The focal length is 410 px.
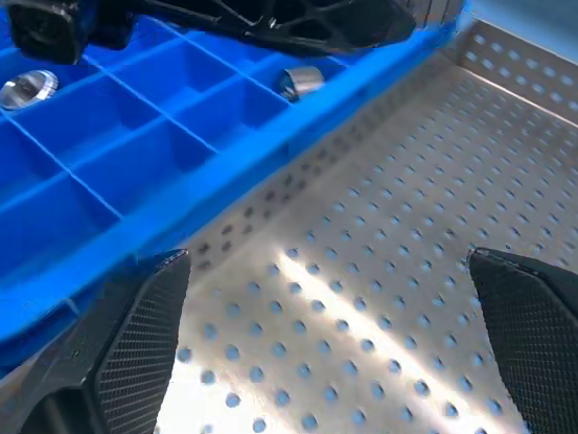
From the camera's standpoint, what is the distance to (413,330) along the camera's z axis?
0.213 meters

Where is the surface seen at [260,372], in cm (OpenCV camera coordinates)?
(-1.3, 7.2, 18.9)

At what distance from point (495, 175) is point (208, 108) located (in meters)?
0.203

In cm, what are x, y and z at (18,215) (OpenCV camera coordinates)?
(-11.9, 0.0, 17.8)

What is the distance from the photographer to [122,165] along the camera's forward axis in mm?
216

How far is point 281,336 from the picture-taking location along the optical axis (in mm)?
202

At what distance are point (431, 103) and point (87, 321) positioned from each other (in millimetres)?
322

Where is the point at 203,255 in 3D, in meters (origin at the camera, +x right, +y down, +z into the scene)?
(-0.042, 0.019, 0.200)

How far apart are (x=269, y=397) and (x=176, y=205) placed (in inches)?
3.71

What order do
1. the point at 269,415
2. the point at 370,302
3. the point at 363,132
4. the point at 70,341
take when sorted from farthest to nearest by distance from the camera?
the point at 363,132 → the point at 370,302 → the point at 269,415 → the point at 70,341

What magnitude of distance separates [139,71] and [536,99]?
1.025 ft

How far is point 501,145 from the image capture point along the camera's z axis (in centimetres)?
31.1

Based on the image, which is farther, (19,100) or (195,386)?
(19,100)

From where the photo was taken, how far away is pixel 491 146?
1.014ft

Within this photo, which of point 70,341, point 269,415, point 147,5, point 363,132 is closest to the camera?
point 70,341

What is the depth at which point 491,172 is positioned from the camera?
294 millimetres

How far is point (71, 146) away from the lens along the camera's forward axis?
243 millimetres

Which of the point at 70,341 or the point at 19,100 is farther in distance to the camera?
the point at 19,100

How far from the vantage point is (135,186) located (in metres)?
0.227

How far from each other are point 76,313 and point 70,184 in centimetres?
7.3

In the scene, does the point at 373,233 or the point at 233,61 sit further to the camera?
the point at 233,61

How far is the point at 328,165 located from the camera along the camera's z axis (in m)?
0.270

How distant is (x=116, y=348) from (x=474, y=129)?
1.051ft
